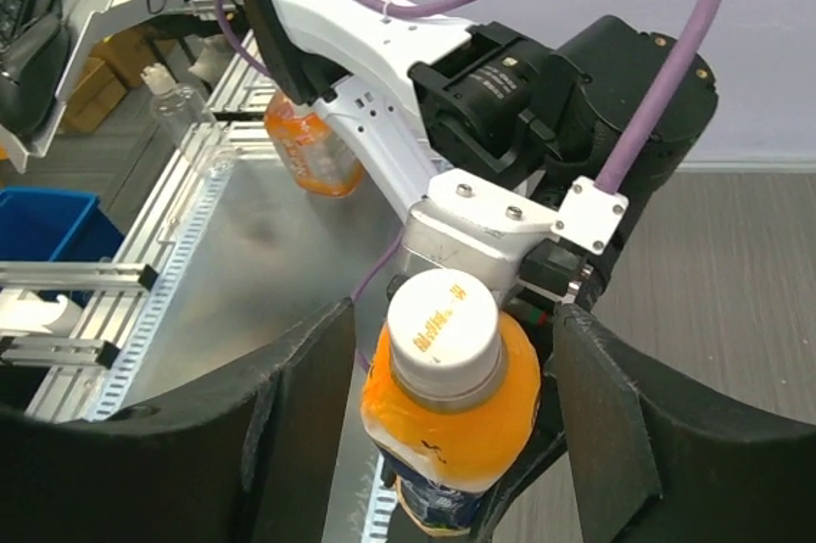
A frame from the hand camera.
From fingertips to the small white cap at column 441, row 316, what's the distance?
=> 7 millimeters.
